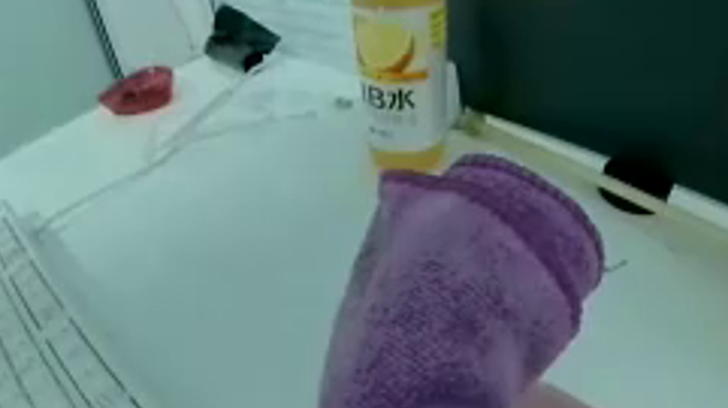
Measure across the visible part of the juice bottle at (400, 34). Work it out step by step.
Real size ≈ 6.0 cm
Edge pixels: (355, 35), (446, 34)
Apparent size = √((446 - 355)² + (35 - 34)²) = 91 px
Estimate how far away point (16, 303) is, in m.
0.249
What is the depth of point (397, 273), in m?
0.098
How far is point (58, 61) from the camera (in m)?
1.276
